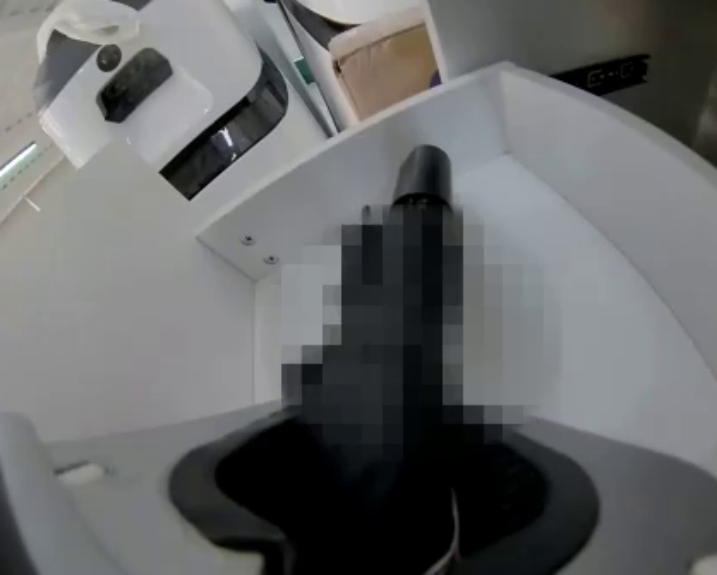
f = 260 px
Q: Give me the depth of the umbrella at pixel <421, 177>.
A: 13.1 centimetres
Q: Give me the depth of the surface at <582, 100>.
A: 9.3 centimetres
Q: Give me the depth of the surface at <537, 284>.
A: 15.3 centimetres
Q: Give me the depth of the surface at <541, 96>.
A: 12.2 centimetres
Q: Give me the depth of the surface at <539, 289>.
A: 15.1 centimetres
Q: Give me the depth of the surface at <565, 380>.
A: 12.1 centimetres
